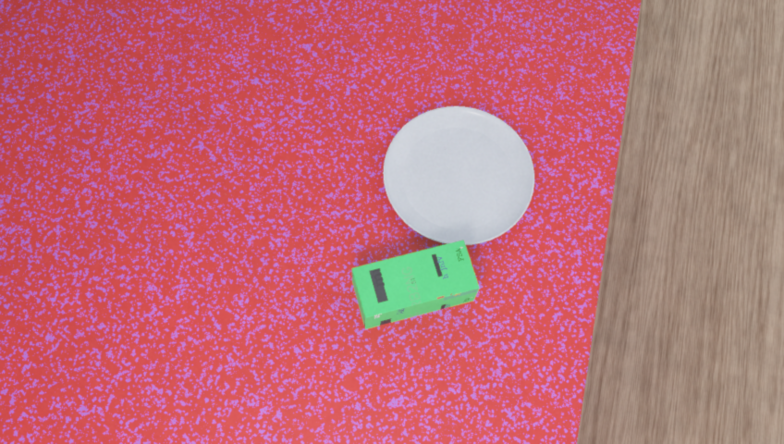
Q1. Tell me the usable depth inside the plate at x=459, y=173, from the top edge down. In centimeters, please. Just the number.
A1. 1.1

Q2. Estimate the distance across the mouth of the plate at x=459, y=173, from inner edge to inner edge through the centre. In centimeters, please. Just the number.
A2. 16.3

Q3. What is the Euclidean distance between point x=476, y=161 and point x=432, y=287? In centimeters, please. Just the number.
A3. 17.6

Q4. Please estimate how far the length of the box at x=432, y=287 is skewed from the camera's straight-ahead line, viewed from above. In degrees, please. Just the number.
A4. 70

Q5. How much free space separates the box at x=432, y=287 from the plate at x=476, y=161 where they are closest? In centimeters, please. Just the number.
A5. 0.6

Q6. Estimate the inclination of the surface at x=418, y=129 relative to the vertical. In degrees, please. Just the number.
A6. 66

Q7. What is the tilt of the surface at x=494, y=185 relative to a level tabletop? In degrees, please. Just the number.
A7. 0

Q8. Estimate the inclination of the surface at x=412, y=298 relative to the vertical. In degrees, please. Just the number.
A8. 90

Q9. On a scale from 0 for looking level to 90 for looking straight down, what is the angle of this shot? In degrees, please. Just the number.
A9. 69

